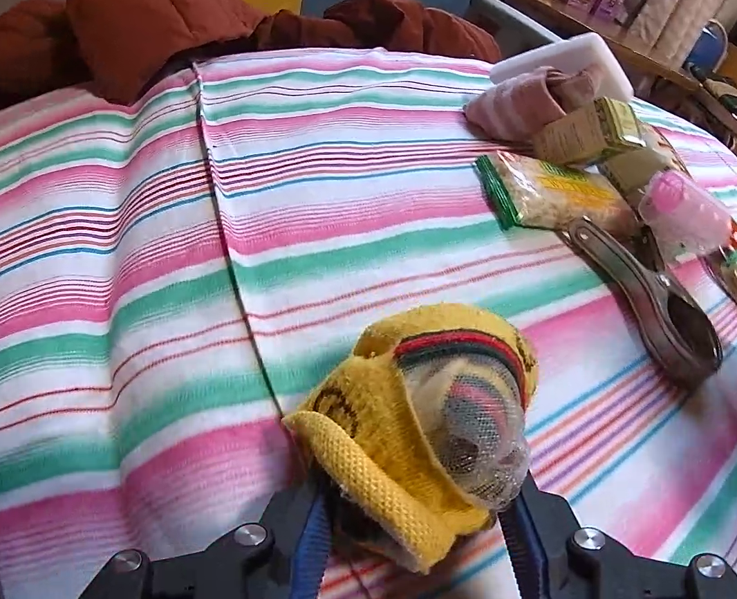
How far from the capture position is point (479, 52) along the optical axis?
43.5cm

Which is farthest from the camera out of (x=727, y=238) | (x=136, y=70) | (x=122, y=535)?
(x=136, y=70)

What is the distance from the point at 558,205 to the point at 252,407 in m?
0.184

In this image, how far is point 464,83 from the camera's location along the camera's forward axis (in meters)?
0.331

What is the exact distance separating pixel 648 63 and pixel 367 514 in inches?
44.06

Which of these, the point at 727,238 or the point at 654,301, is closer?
the point at 654,301

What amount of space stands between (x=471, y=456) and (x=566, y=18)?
1.026 meters

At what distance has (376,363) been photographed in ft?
0.328

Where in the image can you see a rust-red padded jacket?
(151, 12)

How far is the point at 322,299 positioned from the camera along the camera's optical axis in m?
0.161

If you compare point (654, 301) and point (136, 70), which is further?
point (136, 70)

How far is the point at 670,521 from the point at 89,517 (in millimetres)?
215

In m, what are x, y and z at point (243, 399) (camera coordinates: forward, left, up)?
(0.128, 0.040, -0.031)

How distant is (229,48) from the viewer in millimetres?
310

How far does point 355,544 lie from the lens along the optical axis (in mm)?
107

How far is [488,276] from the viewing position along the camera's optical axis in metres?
0.187

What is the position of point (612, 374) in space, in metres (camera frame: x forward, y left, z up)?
(0.164, -0.107, -0.032)

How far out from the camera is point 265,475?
11.5 cm
